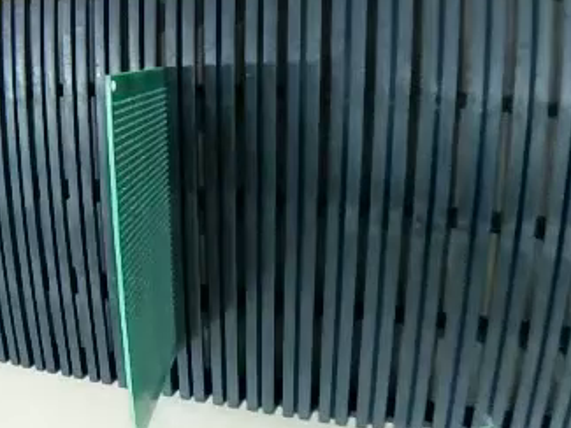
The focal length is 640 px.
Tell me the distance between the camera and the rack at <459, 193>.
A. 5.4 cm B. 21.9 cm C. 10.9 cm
B
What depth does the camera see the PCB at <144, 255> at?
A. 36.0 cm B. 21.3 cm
B
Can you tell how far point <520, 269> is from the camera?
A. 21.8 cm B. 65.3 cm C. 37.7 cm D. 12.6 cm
A
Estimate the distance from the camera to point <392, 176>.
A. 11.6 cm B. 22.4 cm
B
